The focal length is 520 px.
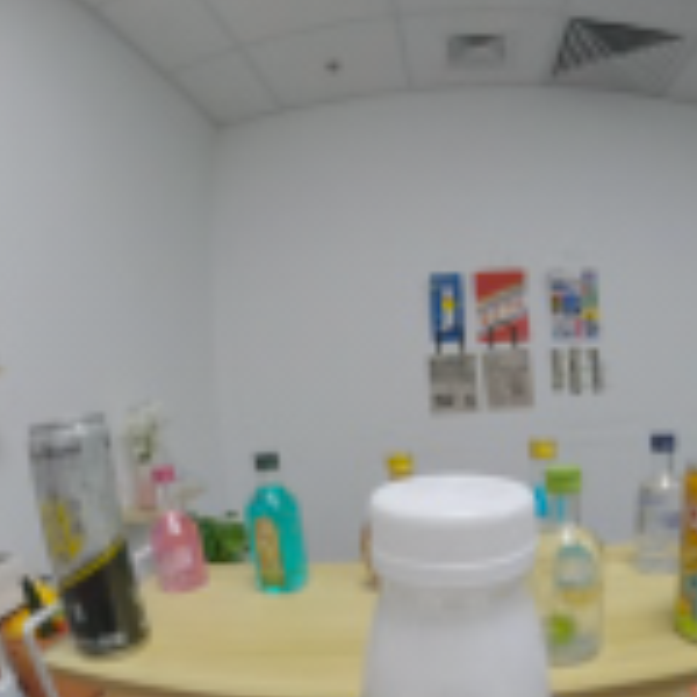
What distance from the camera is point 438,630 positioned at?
81 millimetres

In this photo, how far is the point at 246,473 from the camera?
7.103ft

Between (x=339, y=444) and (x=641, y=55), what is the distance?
216.1cm

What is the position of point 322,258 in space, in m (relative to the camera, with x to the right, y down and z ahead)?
(-0.120, -0.389, 2.159)

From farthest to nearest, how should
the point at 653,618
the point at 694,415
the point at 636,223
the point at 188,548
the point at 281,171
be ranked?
the point at 281,171
the point at 636,223
the point at 694,415
the point at 188,548
the point at 653,618

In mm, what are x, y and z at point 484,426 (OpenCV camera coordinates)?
(546, 309, 1972)

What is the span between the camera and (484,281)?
2015mm

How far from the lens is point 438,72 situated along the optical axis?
199.9 centimetres

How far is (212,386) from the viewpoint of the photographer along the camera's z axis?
216.9cm

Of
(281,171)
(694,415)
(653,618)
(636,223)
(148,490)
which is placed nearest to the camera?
(653,618)

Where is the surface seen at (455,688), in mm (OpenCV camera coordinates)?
(18, 63, 77)

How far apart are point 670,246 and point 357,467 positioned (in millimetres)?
1671

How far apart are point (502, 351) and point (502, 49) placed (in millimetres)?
1315

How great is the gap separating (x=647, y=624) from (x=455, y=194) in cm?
204.6

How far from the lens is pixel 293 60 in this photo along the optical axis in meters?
1.871

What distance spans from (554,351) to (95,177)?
1.830 meters

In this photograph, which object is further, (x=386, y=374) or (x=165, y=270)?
(x=386, y=374)

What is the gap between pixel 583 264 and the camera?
1.937 m

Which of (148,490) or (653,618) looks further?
(148,490)

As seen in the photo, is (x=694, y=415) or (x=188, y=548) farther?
(x=694, y=415)

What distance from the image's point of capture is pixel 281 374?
2158mm

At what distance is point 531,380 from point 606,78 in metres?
1.489

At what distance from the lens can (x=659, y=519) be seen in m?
0.273
